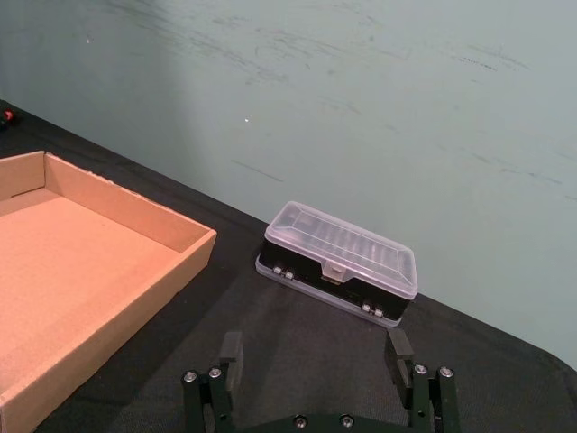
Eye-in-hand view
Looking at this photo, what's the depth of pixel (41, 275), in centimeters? Estimated at 27.0cm.
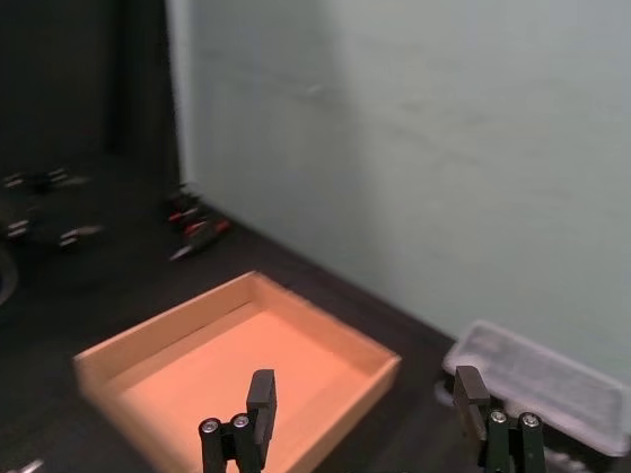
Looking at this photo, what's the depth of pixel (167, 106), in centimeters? Estimated at 111.4cm.
